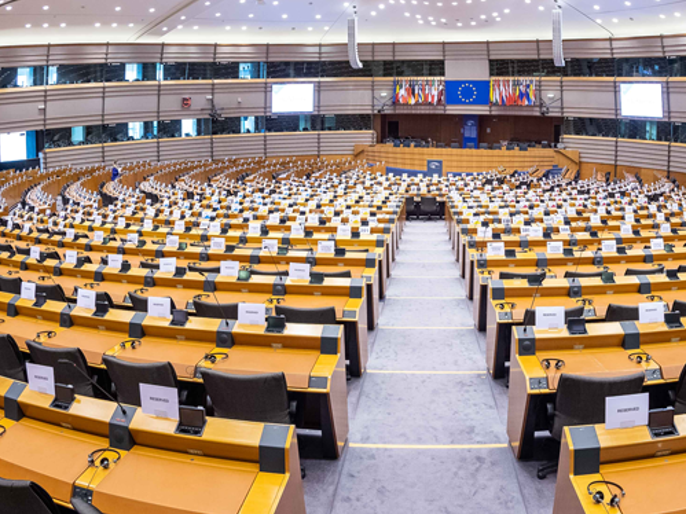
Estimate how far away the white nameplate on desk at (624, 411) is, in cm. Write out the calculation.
Edge pixels: (605, 411), (648, 411)
Real size across the line of sight ≈ 31.4 cm
Size in the image = 648 - 605 = 43 px
Focal length ≈ 590 px
Distance = focal length · real size / size in the image = 590 · 31.4 / 43 = 430.8 cm
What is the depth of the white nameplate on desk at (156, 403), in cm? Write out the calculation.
Edge pixels: (140, 401), (178, 401)
Real size across the line of sight ≈ 28.0 cm
Size in the image = 178 - 140 = 38 px
Distance = focal length · real size / size in the image = 590 · 28.0 / 38 = 434.7 cm
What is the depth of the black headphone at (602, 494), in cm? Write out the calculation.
Edge pixels: (587, 487), (623, 496)
Real size across the line of sight ≈ 23.7 cm
Size in the image = √((623 - 587)² + (496 - 487)²) = 37 px
Distance = focal length · real size / size in the image = 590 · 23.7 / 37 = 377.9 cm
